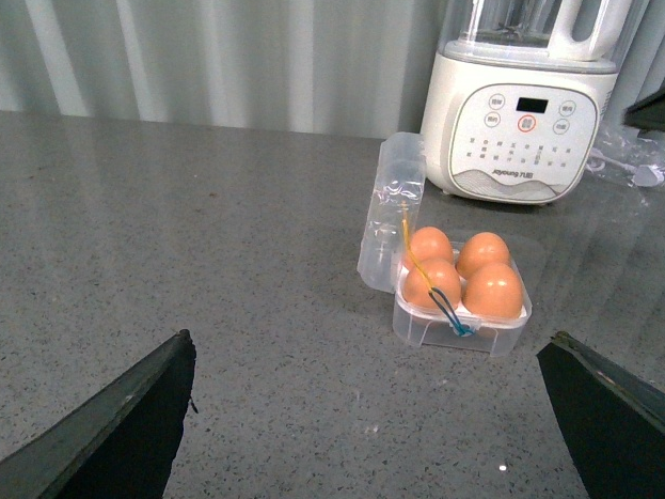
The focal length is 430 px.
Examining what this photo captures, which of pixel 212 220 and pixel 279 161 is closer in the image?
pixel 212 220

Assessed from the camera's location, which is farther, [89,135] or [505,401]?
[89,135]

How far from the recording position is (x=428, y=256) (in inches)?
13.19

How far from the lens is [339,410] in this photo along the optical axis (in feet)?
0.898

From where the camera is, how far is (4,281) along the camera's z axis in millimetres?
370

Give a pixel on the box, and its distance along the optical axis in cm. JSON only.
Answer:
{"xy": [455, 338], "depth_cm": 31.8}

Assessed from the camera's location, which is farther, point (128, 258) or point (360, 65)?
point (360, 65)

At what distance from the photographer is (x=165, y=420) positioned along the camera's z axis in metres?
0.084

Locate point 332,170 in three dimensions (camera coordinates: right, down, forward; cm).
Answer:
(0.0, -11.7, 63.6)

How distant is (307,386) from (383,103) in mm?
590

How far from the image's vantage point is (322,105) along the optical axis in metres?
0.764

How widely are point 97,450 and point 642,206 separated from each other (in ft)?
2.293

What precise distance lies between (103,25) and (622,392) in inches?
34.64

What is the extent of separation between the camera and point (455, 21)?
550 mm

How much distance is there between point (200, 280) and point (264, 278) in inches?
2.27

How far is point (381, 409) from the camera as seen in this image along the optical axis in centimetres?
27.6

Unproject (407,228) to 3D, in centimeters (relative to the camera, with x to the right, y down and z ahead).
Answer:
(4.8, -1.4, 27.3)

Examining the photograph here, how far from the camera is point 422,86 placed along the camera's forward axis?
732mm
